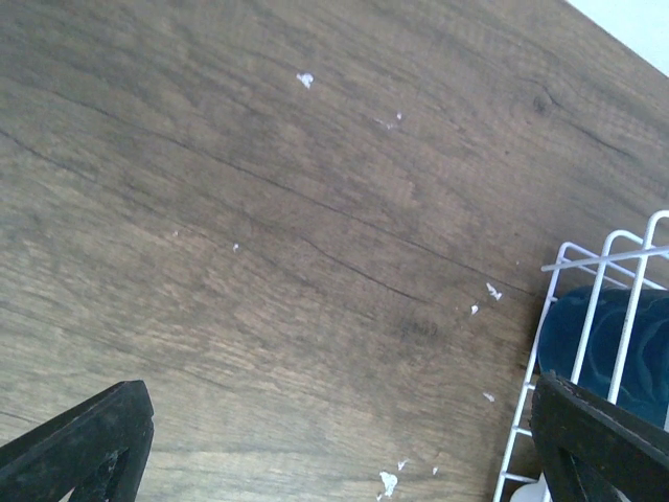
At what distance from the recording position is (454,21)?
0.280m

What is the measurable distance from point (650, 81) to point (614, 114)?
56mm

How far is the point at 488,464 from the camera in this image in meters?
0.272

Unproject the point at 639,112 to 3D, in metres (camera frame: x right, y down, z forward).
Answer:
(0.250, -0.118, 0.336)

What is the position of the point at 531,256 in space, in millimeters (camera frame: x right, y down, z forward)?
(138, 2, 292)

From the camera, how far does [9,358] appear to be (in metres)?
0.189

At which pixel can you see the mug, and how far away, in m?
[591, 340], 0.238 m

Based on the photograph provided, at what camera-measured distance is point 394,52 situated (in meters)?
0.264

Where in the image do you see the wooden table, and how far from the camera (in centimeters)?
[261, 209], 23.1 centimeters

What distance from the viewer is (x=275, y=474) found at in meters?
0.226

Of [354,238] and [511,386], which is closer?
[354,238]

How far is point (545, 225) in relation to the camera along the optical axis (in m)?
0.298

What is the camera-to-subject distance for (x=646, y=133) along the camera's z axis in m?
0.338

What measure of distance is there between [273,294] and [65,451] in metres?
0.165

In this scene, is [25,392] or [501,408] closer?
[25,392]

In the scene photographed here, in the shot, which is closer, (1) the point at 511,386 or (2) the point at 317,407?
(2) the point at 317,407

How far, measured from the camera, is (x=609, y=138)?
0.324 metres

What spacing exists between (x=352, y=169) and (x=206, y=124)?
0.287 feet

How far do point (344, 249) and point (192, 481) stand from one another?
15.0 centimetres
